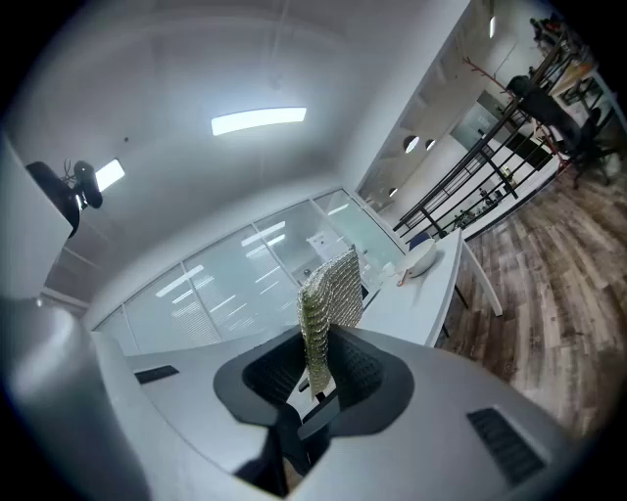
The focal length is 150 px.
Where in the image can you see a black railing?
(490, 165)

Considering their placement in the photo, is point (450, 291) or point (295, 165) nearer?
point (450, 291)

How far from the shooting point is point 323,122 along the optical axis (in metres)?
2.32

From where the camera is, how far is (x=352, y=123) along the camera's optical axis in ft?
6.95

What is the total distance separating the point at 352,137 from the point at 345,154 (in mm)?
356

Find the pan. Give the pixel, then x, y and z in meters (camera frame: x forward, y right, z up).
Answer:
(423, 259), at (0.633, 0.526, -0.046)

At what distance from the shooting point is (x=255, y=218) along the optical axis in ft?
6.80

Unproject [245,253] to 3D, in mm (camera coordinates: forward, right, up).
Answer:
(1832, -923, -46)

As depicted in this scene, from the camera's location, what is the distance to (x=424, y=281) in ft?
1.95

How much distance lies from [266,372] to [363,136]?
9.956 feet

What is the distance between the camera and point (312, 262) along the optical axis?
2016mm

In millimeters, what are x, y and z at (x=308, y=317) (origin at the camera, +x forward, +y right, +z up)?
(87, -5, -42)

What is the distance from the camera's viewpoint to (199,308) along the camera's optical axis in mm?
1403

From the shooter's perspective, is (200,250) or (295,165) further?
(295,165)

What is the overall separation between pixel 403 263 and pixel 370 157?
2276mm

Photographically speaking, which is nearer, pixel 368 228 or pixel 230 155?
pixel 230 155

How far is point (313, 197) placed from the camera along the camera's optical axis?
252.4cm

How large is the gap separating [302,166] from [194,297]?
9.703 ft

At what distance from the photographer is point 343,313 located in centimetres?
11.6

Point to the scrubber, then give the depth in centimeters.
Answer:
(328, 293), 10.1 centimeters
